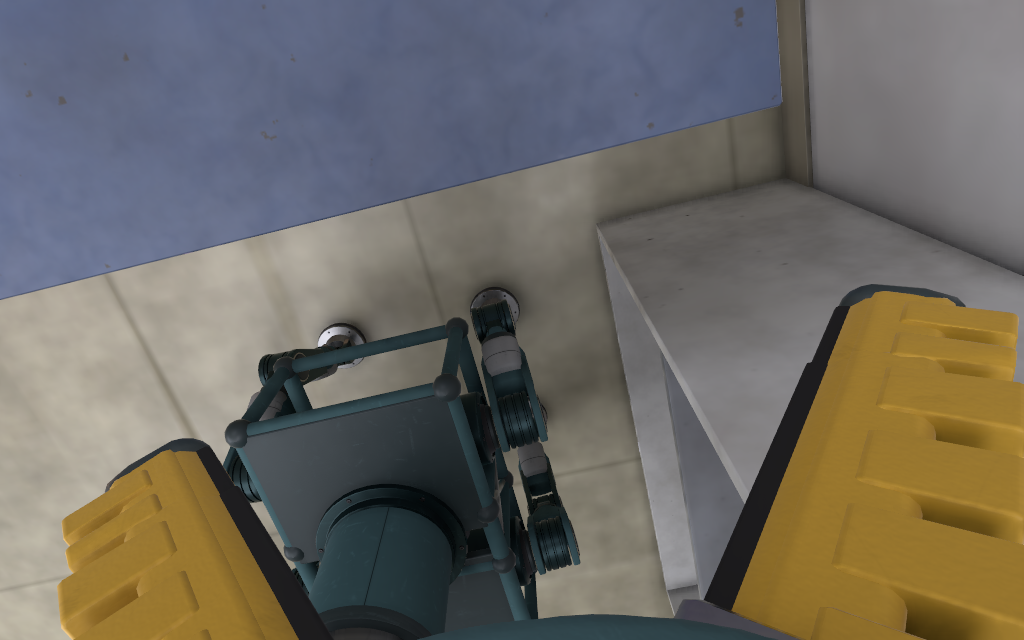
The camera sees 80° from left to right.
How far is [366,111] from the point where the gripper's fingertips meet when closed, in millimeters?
319

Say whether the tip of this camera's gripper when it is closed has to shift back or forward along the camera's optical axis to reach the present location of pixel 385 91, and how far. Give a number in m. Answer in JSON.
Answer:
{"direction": "forward", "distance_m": 0.260}

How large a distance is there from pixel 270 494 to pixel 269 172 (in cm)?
51.3

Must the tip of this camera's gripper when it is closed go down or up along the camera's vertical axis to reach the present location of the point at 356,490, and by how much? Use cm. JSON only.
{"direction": "down", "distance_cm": 19.3}

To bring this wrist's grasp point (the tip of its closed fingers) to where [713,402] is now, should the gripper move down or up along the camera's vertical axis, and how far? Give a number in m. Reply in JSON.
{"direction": "down", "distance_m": 0.053}

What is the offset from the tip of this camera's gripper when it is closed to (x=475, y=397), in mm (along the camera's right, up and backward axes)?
(-52, -85, -713)

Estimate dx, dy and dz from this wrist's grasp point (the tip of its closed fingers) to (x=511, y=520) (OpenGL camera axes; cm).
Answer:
(-0.3, -28.6, -81.6)

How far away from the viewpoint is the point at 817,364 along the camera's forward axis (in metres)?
0.090

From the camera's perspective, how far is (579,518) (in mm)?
1425

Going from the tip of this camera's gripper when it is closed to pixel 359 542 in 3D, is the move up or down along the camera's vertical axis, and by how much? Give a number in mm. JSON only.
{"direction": "down", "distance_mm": 235}

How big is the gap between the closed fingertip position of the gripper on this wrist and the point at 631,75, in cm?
31.9

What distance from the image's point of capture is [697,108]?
383 mm

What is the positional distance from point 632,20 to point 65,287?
125.2cm

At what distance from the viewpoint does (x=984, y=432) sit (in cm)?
7.0

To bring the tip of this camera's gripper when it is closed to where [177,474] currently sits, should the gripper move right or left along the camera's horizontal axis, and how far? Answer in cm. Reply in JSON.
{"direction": "left", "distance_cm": 5.8}

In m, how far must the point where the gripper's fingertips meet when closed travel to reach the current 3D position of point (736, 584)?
0.058

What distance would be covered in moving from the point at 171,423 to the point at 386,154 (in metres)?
1.170

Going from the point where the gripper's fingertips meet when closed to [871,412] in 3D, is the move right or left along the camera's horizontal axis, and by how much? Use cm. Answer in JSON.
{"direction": "right", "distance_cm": 4.2}

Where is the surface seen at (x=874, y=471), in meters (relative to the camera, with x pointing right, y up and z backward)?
(0.040, -0.017, -0.068)

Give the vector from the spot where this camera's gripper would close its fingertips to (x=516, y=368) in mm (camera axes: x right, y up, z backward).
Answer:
(4, -48, -752)
